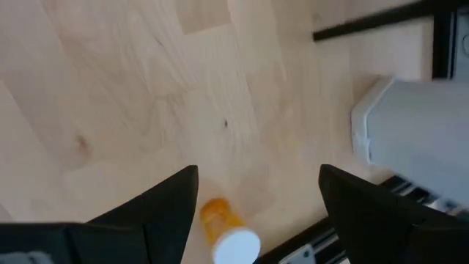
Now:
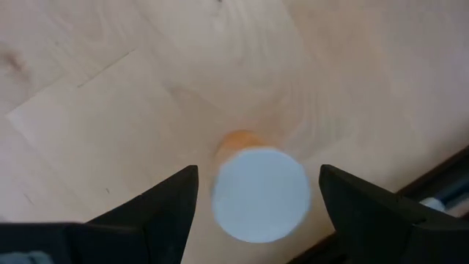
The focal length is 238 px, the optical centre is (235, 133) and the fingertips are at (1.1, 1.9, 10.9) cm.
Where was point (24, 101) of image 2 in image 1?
[79, 168]
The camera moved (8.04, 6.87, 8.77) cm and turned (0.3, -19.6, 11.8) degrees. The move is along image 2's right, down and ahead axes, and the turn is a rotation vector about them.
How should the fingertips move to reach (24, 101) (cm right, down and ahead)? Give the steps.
Match in image 1: (79, 168)
Lens distortion: small
Without the rotation = (79, 168) rotated by (-0.3, 19.6, -11.8) degrees = (185, 184)
Disparity in x = 185 - 24 = 161 px
Pixels from centre = 185 - 235 = -50 px
Depth = (focal length * move right - pixels from centre * move ahead) / disparity = (238 * 8.04 - (-50) * 8.77) / 161 = (1913.52 - (-438.5)) / 161 = 2352.02 / 161 = 14.6 cm
Right of the camera ≈ -13.1 cm
Down from the camera ≈ -2.0 cm
Offset = (right, down, depth) - fingertips = (-13.1, -2.0, 14.6) - (1.1, 1.9, 10.9) = (-14.2, -3.9, 3.7) cm
Between the fingers? no
